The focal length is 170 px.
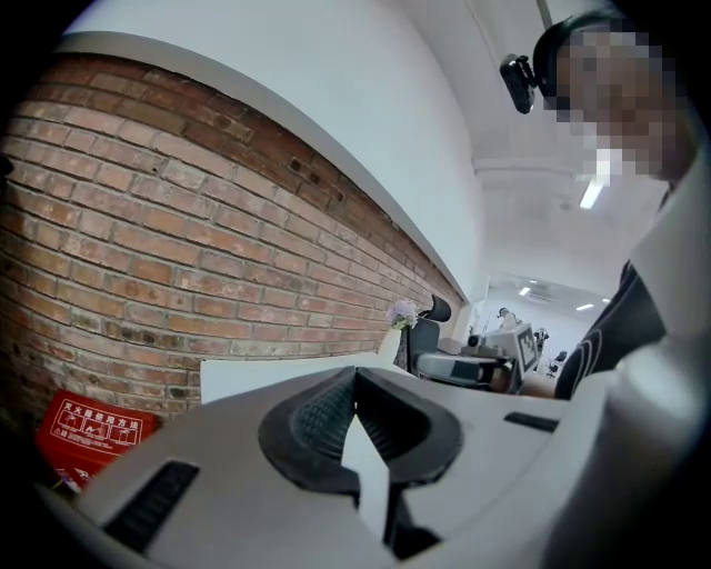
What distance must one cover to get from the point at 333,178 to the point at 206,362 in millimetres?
724

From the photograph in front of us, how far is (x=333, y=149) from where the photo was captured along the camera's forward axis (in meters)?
0.408

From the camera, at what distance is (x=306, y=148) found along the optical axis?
449mm

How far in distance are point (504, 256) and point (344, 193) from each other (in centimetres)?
339.8

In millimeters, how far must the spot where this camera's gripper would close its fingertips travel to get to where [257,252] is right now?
456

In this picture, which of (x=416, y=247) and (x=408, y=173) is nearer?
(x=408, y=173)

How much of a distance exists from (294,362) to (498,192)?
330.5cm

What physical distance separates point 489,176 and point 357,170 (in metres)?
2.569

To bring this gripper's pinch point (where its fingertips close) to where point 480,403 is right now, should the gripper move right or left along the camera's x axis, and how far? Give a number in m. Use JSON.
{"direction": "right", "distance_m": 0.046}

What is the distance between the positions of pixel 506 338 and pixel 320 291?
553mm

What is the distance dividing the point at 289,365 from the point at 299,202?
1.808 feet

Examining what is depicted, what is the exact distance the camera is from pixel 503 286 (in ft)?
11.636

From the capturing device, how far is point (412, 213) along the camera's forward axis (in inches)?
26.94

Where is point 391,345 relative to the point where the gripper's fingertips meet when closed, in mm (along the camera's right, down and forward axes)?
(144, 201, 561)

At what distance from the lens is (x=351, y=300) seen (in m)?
0.739

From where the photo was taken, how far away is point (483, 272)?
2.663 meters

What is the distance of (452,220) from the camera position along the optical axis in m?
1.095

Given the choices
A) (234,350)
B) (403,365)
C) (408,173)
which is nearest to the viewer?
(234,350)

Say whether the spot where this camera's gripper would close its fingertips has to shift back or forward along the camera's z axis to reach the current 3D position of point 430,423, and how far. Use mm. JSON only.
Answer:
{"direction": "back", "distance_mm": 61}

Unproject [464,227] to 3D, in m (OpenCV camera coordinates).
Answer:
(1.037, -0.543, 1.381)

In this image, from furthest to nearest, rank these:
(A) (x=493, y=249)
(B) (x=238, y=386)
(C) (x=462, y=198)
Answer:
(A) (x=493, y=249)
(C) (x=462, y=198)
(B) (x=238, y=386)

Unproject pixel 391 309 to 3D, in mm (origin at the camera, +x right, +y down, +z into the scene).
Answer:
(144, 100, 655)

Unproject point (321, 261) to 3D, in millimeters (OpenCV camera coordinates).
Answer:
(-121, -82, 592)

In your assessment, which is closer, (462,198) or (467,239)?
(462,198)

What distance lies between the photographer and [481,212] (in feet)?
6.682

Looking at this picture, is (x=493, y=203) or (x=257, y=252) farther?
(x=493, y=203)

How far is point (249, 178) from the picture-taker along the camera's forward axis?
0.369m
